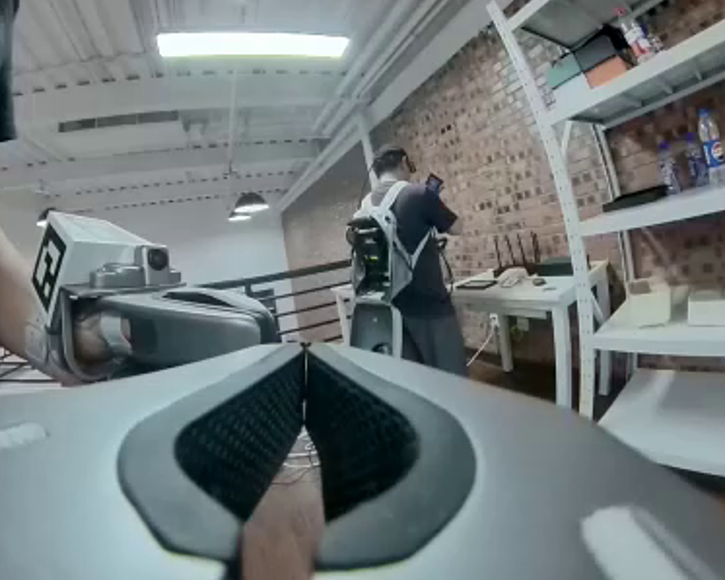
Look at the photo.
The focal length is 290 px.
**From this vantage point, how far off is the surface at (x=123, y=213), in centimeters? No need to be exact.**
376 centimeters

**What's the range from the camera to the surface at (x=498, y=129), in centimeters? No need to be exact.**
170 centimeters

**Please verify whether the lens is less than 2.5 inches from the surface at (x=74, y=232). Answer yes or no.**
no

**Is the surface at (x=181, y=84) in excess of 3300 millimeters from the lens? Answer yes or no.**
no

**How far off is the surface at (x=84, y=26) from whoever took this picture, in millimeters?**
972 millimeters

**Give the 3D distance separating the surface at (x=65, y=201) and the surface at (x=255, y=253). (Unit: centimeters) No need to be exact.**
348 centimeters

